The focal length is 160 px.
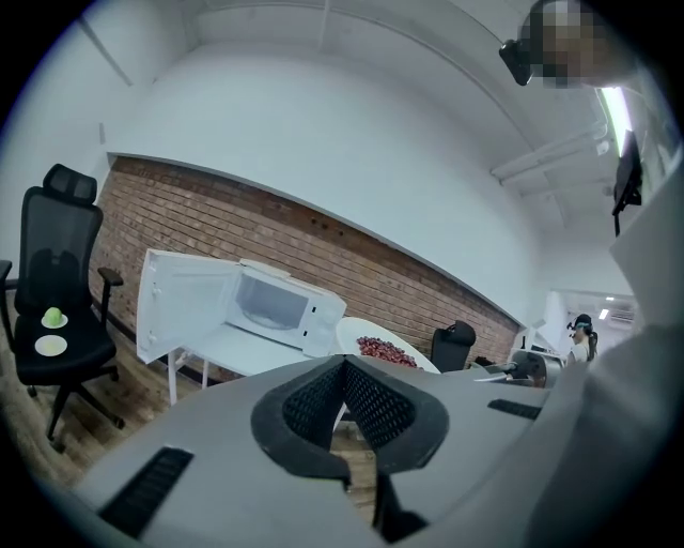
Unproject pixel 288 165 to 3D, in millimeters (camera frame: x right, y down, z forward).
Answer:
(-316, -644, 816)

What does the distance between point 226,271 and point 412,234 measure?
102.7cm

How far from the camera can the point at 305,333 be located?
0.611 metres

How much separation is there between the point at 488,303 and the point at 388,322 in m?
1.307

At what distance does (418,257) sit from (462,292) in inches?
27.80

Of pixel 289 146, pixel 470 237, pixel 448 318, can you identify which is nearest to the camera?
pixel 289 146

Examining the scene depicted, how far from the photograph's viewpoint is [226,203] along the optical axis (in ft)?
2.852

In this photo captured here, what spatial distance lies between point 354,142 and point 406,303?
119.1cm

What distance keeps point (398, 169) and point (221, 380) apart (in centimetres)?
193.3

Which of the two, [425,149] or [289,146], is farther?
[425,149]

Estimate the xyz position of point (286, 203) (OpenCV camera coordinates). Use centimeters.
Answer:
(-35.1, -45.6, 95.5)

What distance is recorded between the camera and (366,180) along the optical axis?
91.7cm

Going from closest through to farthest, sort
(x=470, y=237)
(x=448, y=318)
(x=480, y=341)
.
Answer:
(x=470, y=237) < (x=448, y=318) < (x=480, y=341)

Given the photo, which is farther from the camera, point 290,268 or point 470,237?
point 470,237

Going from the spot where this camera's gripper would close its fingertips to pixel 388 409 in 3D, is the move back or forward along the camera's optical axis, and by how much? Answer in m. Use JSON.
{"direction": "back", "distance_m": 0.048}

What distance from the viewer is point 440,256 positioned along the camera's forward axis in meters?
1.055

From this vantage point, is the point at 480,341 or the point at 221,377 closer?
the point at 221,377

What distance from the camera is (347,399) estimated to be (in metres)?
0.095

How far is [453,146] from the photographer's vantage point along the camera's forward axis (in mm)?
1072

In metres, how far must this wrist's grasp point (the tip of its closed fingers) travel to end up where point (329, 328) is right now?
0.509

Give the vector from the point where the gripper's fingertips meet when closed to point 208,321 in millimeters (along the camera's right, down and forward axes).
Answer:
(-458, 104, 336)

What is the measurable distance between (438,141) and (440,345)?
165.0 cm

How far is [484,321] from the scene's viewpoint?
1.413m

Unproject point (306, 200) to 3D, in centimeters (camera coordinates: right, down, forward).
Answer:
(-20.1, -41.9, 85.1)

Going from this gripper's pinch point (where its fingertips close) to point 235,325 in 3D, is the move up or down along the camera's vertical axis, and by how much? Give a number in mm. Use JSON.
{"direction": "down", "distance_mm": 150}

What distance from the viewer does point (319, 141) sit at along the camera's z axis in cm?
84.3

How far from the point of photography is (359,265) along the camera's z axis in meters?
1.071
